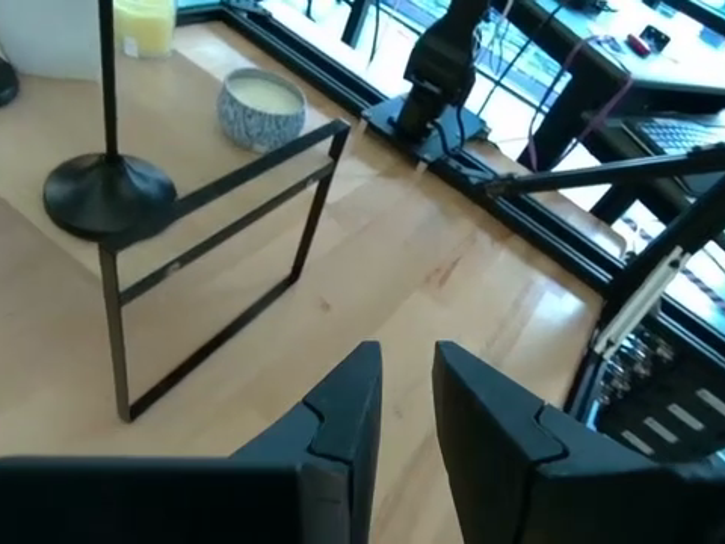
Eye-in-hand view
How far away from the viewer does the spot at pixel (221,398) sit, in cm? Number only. 37.9
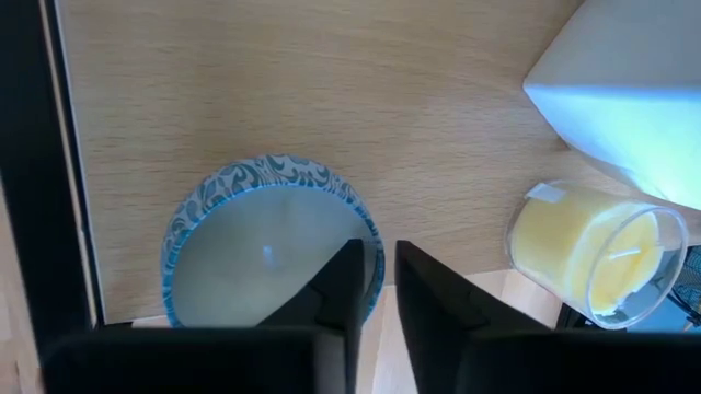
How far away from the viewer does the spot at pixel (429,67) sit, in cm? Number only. 12.8
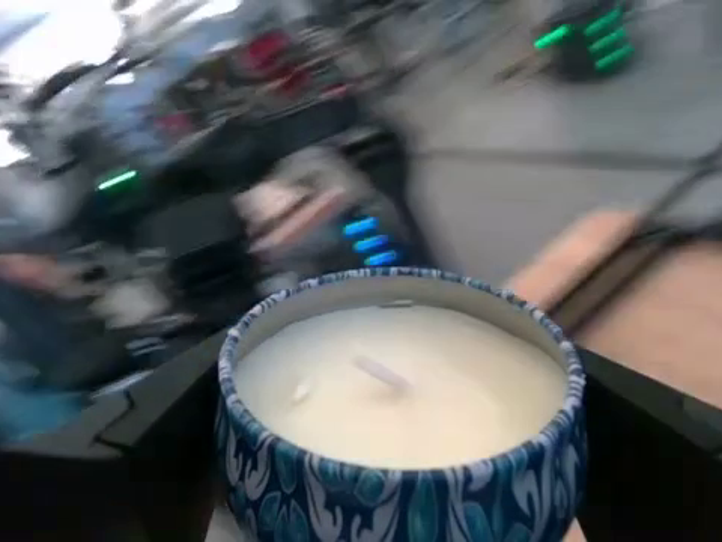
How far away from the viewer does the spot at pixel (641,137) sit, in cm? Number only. 259.5
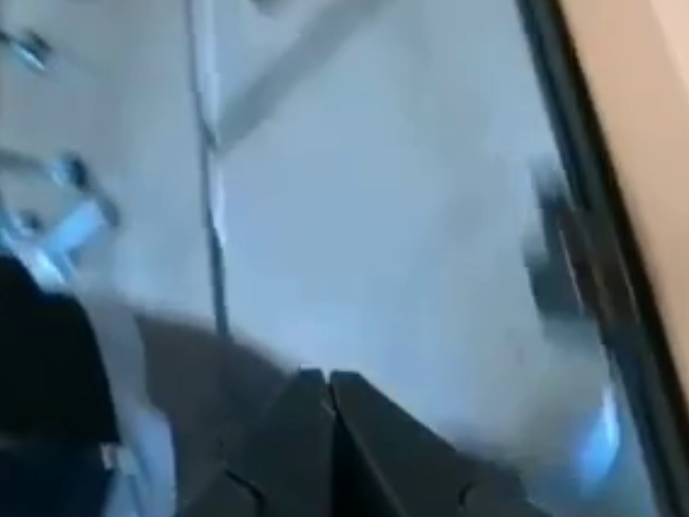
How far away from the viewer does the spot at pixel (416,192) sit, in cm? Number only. 168.7
